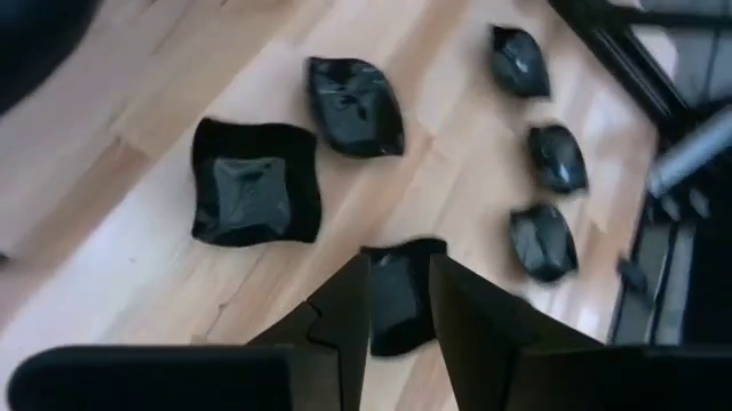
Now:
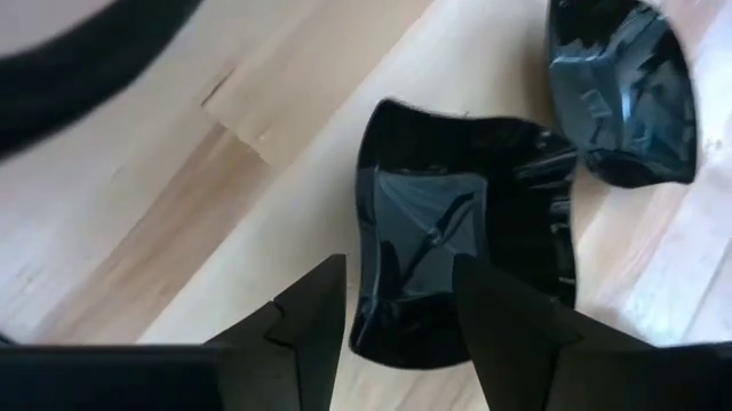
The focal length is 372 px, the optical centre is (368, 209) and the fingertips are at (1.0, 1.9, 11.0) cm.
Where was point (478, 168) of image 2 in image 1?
[277, 152]
